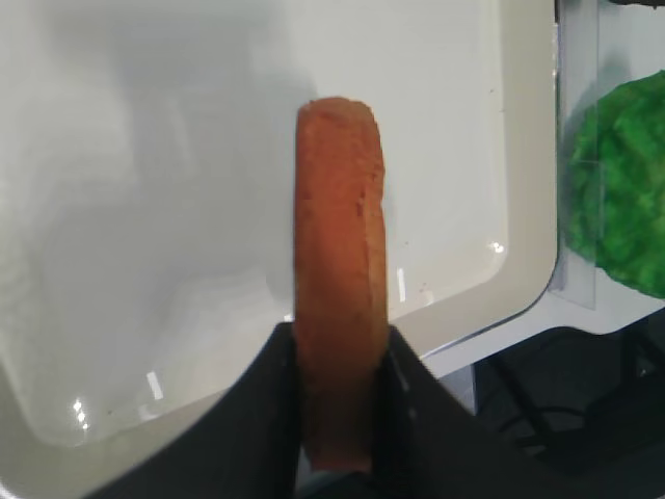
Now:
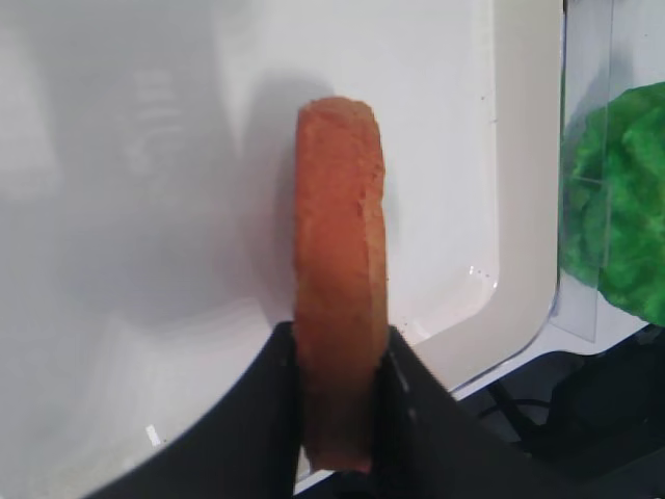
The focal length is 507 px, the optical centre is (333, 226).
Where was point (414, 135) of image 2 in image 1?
[431, 119]
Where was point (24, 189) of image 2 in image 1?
[133, 146]
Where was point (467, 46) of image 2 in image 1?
[475, 46]
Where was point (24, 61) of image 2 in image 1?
[139, 51]
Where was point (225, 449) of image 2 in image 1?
on the gripper
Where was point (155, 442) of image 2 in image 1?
[216, 361]
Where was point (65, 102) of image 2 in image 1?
[166, 82]
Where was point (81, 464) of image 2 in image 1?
[159, 371]
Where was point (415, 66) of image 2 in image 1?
[431, 61]
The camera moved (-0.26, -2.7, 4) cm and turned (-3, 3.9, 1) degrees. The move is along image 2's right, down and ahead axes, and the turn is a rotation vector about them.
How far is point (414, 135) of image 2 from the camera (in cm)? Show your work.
Match in image 1: (431, 119)
Lens distortion: small
Without the rotation = (431, 119) rotated by (3, -3.9, -1) degrees = (394, 91)
Parallax in y = 91 - 135 = -44 px
Pixels from centre = 91 - 226 = -135 px
Depth = (focal length * move down - pixels from centre * move ahead) / parallax = (507 * (-2.7) - (-135) * 4) / (-44) = (-1368.9 - (-540)) / (-44) = -828.9 / (-44) = 18.8 cm
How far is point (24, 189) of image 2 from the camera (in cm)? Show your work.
Match in image 1: (133, 146)
Lens distortion: small
Without the rotation = (133, 146) rotated by (3, -3.9, -1) degrees = (88, 120)
Parallax in y = 120 - 189 = -69 px
Pixels from centre = 120 - 226 = -106 px
Depth = (focal length * move down - pixels from centre * move ahead) / parallax = (507 * (-2.7) - (-106) * 4) / (-69) = (-1368.9 - (-424)) / (-69) = -944.9 / (-69) = 13.7 cm
